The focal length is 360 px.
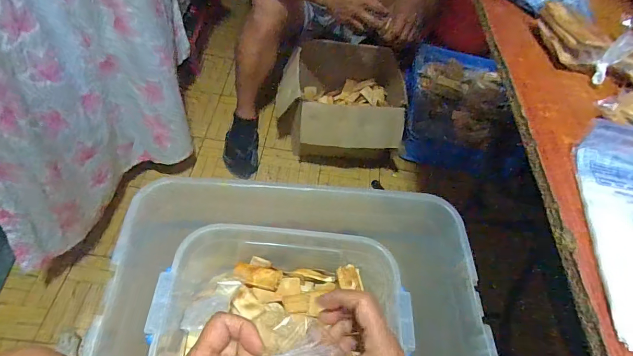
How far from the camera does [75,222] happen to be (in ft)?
2.675

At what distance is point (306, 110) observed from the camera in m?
1.028

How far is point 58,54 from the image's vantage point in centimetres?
64.9

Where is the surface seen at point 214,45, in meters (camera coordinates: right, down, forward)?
(-0.404, -0.526, 1.419)

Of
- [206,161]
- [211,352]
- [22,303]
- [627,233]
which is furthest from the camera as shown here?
[206,161]

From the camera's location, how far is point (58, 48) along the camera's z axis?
25.30 inches

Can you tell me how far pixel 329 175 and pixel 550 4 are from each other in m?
0.818

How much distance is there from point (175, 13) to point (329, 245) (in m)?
0.816

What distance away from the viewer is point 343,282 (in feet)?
1.994

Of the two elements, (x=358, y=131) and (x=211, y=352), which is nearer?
(x=211, y=352)

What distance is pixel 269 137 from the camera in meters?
1.260

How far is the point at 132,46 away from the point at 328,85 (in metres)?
0.676

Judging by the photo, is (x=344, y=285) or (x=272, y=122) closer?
(x=344, y=285)

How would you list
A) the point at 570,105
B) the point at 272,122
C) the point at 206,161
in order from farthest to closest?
the point at 272,122 → the point at 206,161 → the point at 570,105

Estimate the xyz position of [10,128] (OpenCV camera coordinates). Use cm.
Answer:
(-48.3, -7.8, 56.4)

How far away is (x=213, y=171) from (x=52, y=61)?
0.586 metres

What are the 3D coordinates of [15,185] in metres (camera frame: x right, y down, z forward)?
(-0.519, 0.013, 0.616)

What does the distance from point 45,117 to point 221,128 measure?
63.5 centimetres

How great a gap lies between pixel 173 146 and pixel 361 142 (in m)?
0.540

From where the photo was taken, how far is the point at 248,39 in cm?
96.8

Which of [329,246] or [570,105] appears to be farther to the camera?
[329,246]

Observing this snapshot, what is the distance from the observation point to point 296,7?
3.662 feet

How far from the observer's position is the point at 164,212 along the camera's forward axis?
1.814ft
